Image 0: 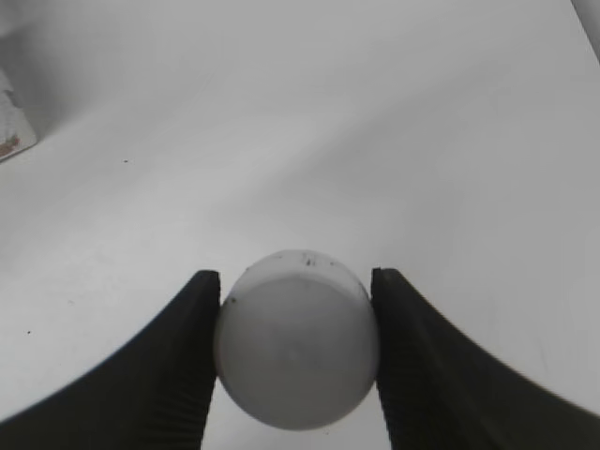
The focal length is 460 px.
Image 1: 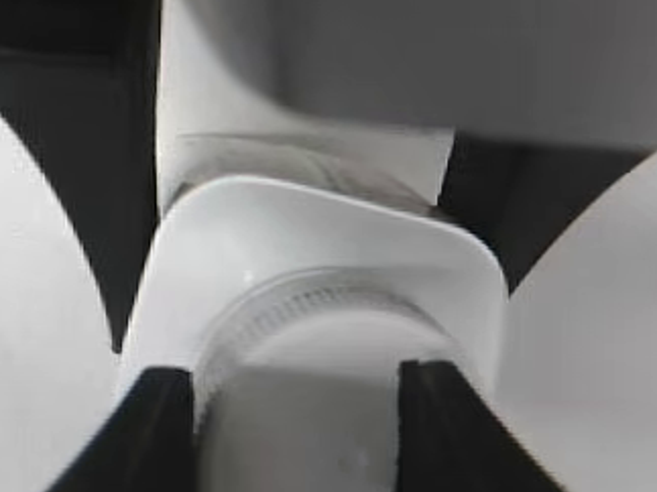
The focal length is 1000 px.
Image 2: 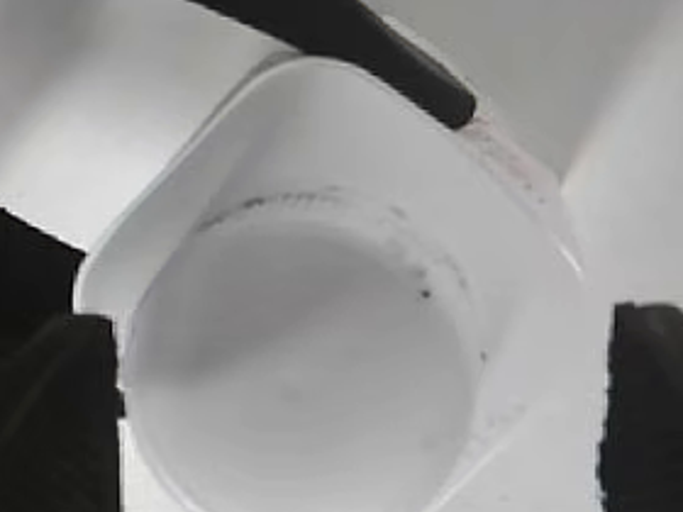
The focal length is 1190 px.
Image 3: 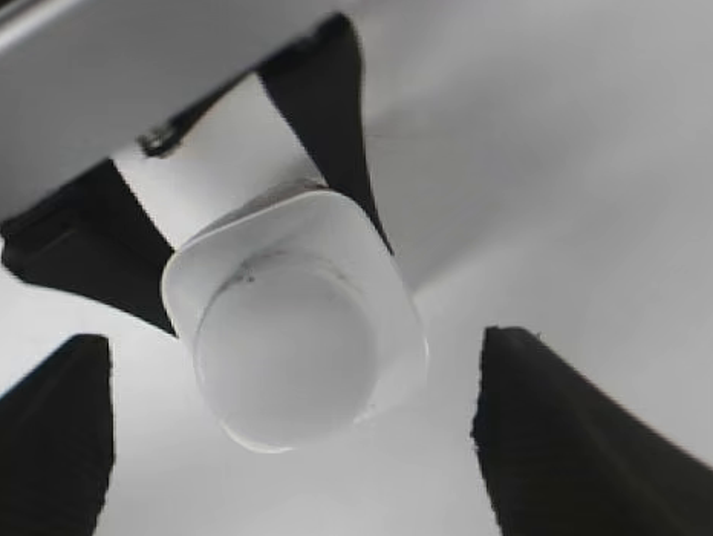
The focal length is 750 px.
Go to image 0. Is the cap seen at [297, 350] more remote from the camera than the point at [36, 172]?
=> No
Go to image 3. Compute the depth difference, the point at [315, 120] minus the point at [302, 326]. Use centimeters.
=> 2.8
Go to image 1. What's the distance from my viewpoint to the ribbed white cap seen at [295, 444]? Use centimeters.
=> 11.3
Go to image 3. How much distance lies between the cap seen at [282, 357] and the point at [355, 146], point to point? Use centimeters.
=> 6.5
